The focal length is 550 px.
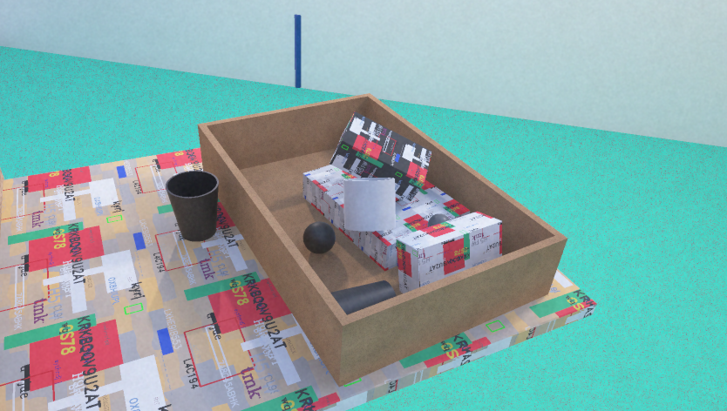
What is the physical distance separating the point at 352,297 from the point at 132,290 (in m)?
0.360

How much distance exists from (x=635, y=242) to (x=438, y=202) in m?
1.857

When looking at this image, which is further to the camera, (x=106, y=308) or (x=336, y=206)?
(x=336, y=206)

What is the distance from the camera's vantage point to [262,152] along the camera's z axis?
1.192 meters

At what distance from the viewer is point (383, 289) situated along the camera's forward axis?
815mm

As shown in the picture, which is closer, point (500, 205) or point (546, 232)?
point (546, 232)

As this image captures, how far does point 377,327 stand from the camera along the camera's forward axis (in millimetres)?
720

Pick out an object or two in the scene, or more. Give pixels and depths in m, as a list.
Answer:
- ball [319, 238]: 0.936 m
- mug [370, 204]: 0.870 m
- cup [194, 209]: 0.931 m
- box [382, 156]: 0.971 m

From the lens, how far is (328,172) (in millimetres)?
1089

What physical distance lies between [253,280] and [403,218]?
0.919 ft

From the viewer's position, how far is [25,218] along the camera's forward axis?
39.55 inches

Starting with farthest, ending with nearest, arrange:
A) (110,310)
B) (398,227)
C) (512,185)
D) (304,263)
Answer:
(512,185), (398,227), (110,310), (304,263)

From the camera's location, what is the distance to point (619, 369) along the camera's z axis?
1.900 m

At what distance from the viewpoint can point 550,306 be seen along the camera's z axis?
90.5 centimetres

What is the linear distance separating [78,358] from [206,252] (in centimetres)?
26.7

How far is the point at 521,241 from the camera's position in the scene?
3.059 ft

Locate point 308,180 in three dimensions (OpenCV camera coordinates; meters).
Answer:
(-0.108, -0.048, 1.073)

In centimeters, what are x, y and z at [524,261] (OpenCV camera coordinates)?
(24.1, 8.4, 82.8)
